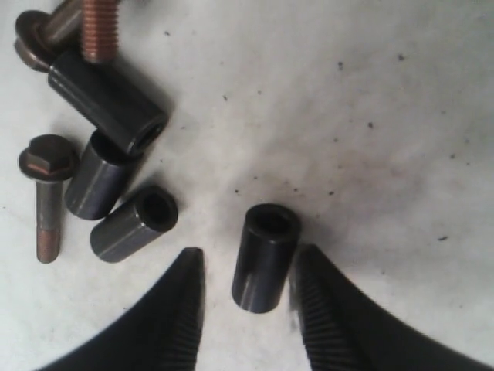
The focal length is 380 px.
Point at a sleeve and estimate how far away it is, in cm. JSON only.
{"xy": [264, 257], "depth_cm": 11.5}
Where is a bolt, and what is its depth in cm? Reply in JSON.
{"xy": [46, 194], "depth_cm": 15.3}
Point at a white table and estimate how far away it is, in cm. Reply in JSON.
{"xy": [386, 139], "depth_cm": 10.1}
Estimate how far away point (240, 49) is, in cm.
10.6
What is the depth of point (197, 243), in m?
0.146
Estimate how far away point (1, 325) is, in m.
0.255
